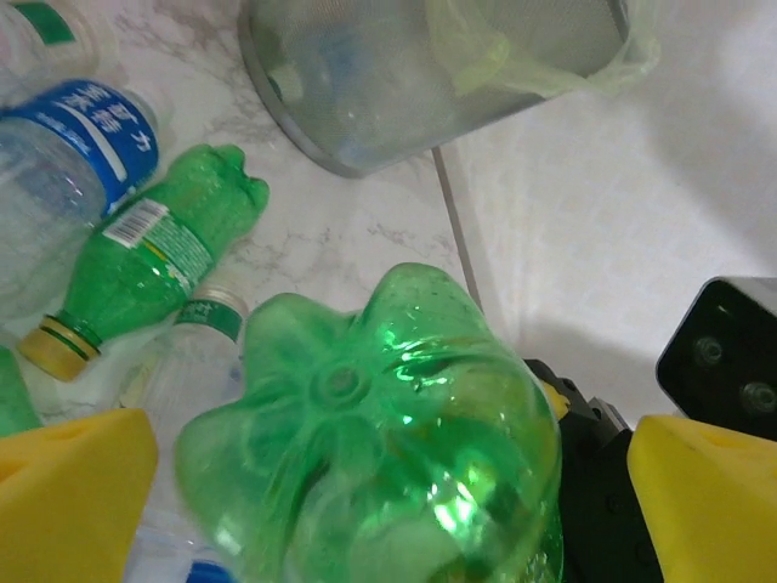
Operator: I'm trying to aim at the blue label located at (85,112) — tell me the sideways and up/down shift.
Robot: 15.1 cm to the left and 3.5 cm up.
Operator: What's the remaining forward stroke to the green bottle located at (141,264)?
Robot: Approx. 14.8 cm.
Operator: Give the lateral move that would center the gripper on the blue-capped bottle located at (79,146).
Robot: 15.0 cm to the left.
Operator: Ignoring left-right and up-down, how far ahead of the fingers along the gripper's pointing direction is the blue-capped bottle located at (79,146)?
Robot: Approx. 15.7 cm.
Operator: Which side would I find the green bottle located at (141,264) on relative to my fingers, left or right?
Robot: Left.
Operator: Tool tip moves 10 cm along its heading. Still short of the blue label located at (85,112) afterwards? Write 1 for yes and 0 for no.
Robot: 1
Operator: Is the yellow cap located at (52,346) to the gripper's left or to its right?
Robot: Left.
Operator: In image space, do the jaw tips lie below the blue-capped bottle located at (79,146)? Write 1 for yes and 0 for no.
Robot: 1.
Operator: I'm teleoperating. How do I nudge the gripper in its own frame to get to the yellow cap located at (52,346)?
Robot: 16.2 cm to the left, 6.1 cm down and 11.0 cm forward.
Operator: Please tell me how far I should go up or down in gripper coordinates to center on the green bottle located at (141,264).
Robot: 3.6 cm down.
